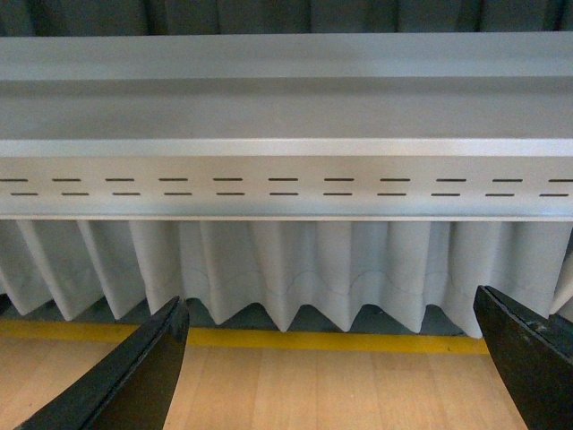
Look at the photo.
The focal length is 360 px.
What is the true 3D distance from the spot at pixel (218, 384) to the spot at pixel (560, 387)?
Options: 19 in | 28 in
28 in
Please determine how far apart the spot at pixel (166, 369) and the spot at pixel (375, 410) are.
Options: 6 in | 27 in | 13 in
27 in
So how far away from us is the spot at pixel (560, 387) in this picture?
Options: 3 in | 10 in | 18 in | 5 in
3 in
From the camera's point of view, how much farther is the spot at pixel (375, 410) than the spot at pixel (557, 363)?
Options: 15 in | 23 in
23 in
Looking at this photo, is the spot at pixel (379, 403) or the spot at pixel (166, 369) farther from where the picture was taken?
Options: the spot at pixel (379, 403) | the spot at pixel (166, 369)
the spot at pixel (379, 403)
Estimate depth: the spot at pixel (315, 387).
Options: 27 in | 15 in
27 in
